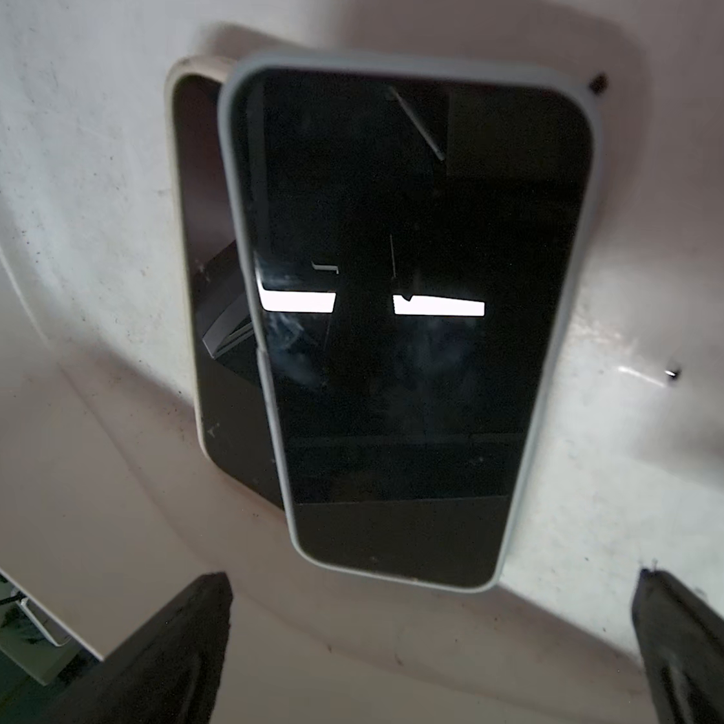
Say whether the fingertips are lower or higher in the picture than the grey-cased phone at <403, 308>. In the picture, the fingertips appear lower than the grey-cased phone at <403, 308>.
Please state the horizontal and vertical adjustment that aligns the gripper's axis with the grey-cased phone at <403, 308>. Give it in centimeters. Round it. Shift 1 cm left and 5 cm up.
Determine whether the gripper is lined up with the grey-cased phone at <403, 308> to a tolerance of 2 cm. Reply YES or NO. NO
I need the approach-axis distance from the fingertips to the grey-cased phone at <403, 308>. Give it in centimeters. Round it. The grey-cased phone at <403, 308> is 3 cm ahead.
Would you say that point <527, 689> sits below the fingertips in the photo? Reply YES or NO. YES.
